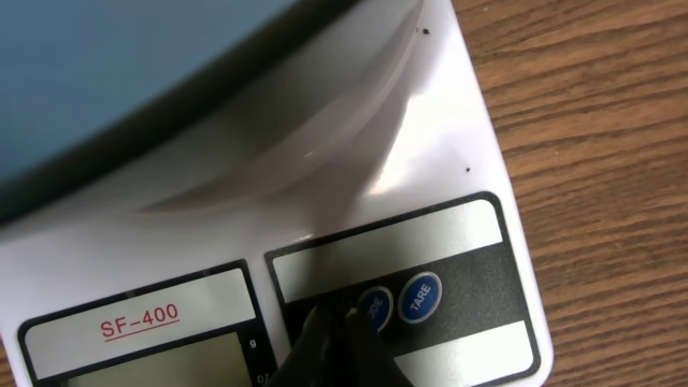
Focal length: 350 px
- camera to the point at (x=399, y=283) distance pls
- roughly 9.9 centimeters
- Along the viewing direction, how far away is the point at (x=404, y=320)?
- roughly 10.0 centimeters
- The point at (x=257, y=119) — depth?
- roughly 10.0 centimeters
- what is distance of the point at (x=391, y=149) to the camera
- roughly 9.9 centimeters
